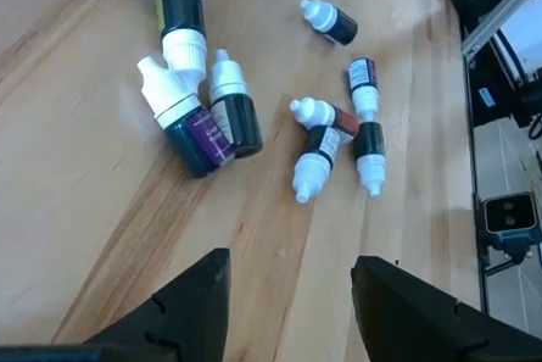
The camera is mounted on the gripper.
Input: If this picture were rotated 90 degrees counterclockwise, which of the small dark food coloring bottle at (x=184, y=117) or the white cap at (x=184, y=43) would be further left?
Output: The white cap.
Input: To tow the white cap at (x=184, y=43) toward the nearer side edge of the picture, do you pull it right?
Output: No.
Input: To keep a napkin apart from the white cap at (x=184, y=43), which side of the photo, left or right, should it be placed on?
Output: Right.
